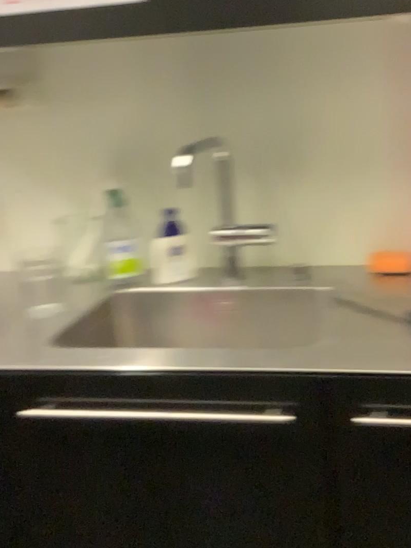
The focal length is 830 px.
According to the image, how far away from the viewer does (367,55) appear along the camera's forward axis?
5.67 ft

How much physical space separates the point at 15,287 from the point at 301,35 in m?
0.96

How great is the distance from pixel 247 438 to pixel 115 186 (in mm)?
799

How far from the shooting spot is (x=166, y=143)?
1902mm

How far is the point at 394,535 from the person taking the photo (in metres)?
1.35

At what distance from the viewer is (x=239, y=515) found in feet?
4.66

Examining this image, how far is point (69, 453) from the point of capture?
1.46m

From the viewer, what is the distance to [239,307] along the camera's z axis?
1.77 m

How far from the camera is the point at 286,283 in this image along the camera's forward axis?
184cm

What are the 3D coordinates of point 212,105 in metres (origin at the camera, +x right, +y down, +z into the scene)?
(0.02, -0.38, 1.85)

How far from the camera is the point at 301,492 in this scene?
54.4 inches

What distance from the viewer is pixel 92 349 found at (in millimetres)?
1514

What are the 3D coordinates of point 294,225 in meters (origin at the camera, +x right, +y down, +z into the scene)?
(0.20, -0.11, 1.88)

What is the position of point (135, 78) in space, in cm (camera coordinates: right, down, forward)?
(-16, -45, 189)
